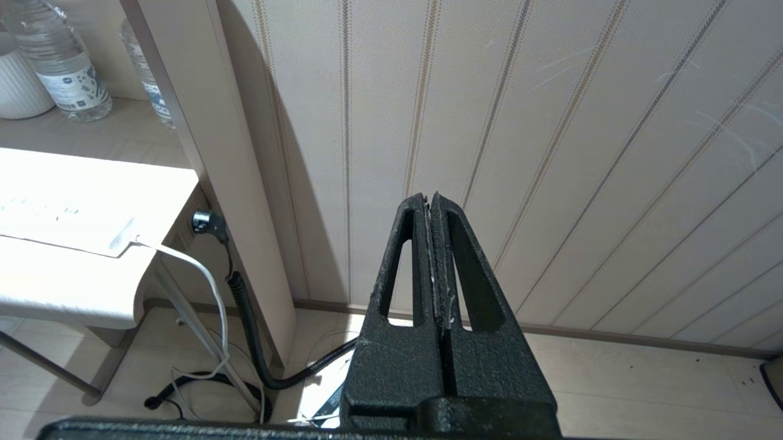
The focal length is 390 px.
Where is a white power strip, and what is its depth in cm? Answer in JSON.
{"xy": [90, 230], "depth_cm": 44.4}
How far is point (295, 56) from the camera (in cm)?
60.3
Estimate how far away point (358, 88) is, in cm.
63.1
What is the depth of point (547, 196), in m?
0.74
